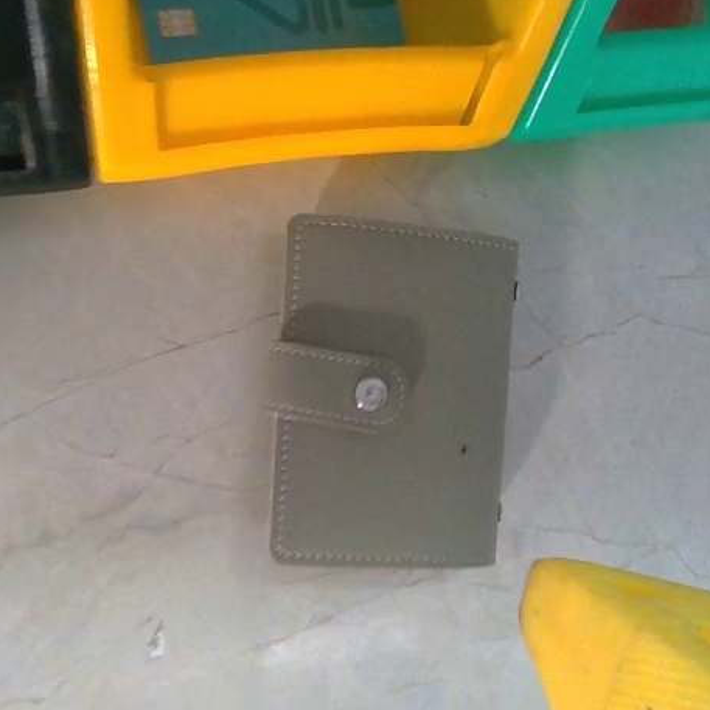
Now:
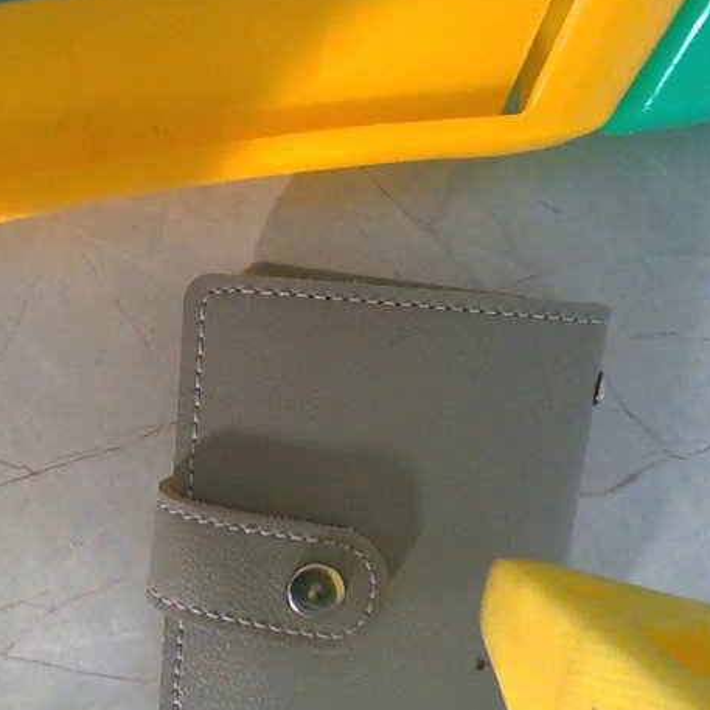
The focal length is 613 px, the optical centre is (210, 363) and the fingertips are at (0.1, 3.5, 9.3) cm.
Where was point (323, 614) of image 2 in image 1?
[375, 408]
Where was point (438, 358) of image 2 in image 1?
[430, 263]
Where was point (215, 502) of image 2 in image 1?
[309, 342]
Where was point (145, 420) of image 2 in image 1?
[250, 313]
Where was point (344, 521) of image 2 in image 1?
[384, 353]
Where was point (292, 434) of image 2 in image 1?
[352, 304]
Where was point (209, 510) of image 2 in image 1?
[306, 346]
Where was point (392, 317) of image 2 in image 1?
[403, 240]
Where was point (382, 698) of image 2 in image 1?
[409, 467]
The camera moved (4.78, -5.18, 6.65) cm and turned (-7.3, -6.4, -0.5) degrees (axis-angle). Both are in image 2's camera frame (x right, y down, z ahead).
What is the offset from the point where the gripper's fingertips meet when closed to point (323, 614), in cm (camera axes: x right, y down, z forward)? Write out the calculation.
Match in image 1: (375, 408)
Lens distortion: small
Without the rotation = (375, 408) rotated by (7.3, 6.4, 0.5) degrees = (451, 332)
Shift in y = 332 - 614 = -282 px
Pixels from centre = 332 - 363 = -31 px
Depth = (focal length × move down - pixels from centre × move ahead) / shift = (613 × (-5.18) - (-31) × 6.65) / (-282) = (-3175.34 - (-206.15)) / (-282) = -2969.19 / (-282) = 10.5 cm
Right of the camera = (x - centre x) × depth / focal length = (323 - 210) × 10.5 / 613 = 1.9 cm
Down from the camera = (y - centre y) × depth / focal length = (614 - 363) × 10.5 / 613 = 4.3 cm
From the fingertips = (right, down, depth) - fingertips = (1.9, 4.3, 10.5) - (0.1, 3.5, 9.3) = (1.8, 0.8, 1.2) cm
Would closing now pinch that exact spot? maybe
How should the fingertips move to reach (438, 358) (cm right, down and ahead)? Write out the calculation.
Match in image 1: (430, 263)
Lens distortion: small
Without the rotation = (430, 263) rotated by (7.3, 6.4, 0.5) degrees = (520, 176)
Shift in y = 176 - 358 = -182 px
Pixels from centre = 176 - 363 = -187 px
Depth = (focal length × move down - pixels from centre × move ahead) / shift = (613 × (-5.18) - (-187) × 6.65) / (-182) = (-3175.34 - (-1243.55)) / (-182) = -1931.79 / (-182) = 10.6 cm
Right of the camera = (x - centre x) × depth / focal length = (438 - 210) × 10.6 / 613 = 3.9 cm
Down from the camera = (y - centre y) × depth / focal length = (358 - 363) × 10.6 / 613 = -0.1 cm
From the fingertips = (right, down, depth) - fingertips = (3.9, -0.1, 10.6) - (0.1, 3.5, 9.3) = (3.8, -3.6, 1.3) cm
Would closing now pinch that exact spot? no
